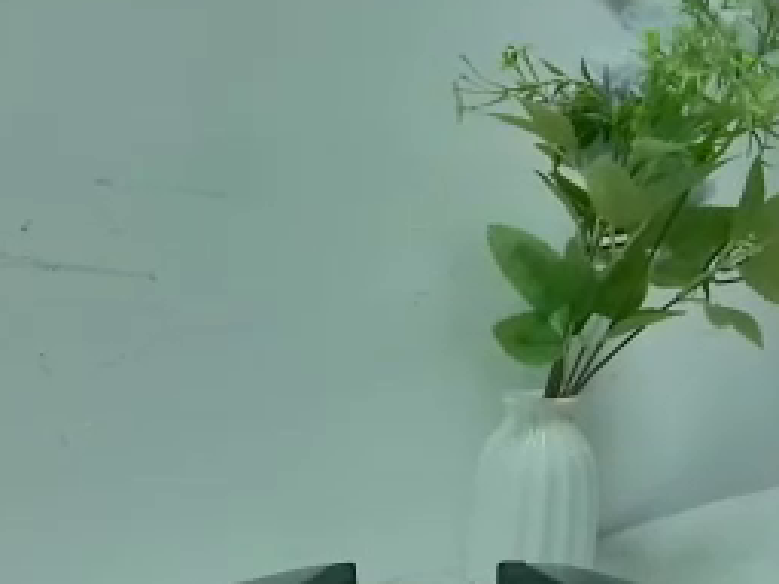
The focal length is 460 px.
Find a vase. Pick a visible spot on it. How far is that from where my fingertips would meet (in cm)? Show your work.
Where the fingertips would meet: pixel (458, 556), depth ≈ 11.0 cm
Vase: pixel (534, 485), depth ≈ 19.8 cm
Forward = object depth - fingertip depth = 19.8 - 11.0 = 8.8 cm
Right of the fingertips ≈ 4.0 cm
Down from the fingertips ≈ 0.9 cm
Distance = sqrt(forward^2 + right^2 + down^2) = sqrt(8.8^2 + 4.0^2 + 0.9^2) = 9.7 cm
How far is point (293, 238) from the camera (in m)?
0.208
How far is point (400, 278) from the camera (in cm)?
24.1
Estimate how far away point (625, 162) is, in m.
0.170
